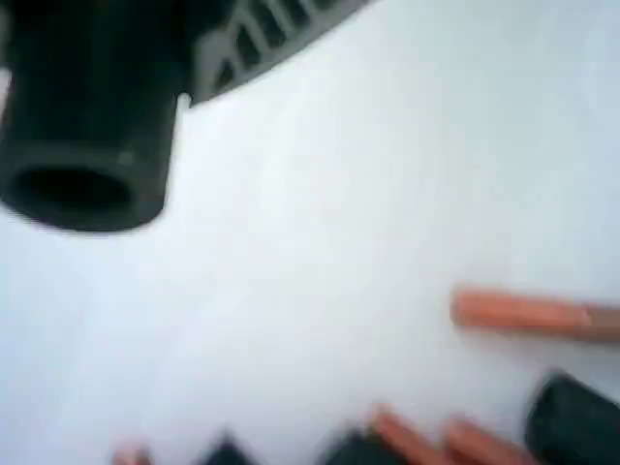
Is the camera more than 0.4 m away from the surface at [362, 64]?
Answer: nope
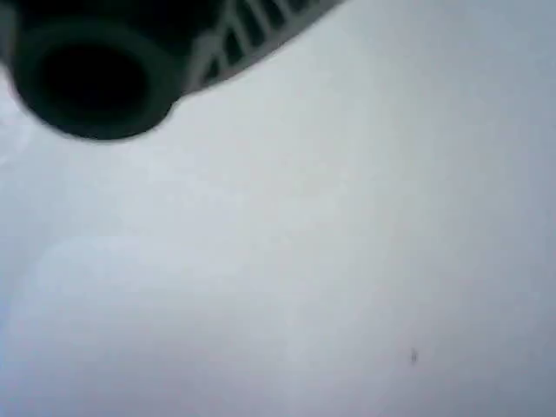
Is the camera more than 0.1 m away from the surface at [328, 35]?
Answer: yep
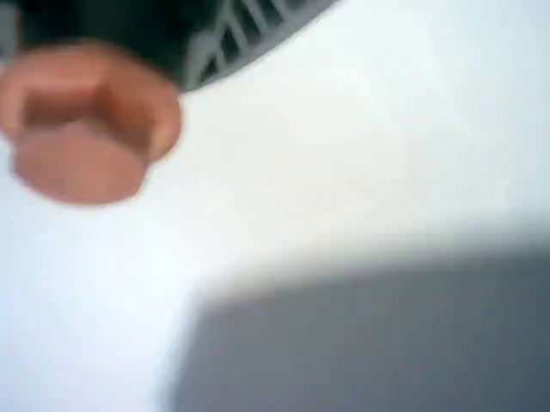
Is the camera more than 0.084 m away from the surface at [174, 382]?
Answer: yep
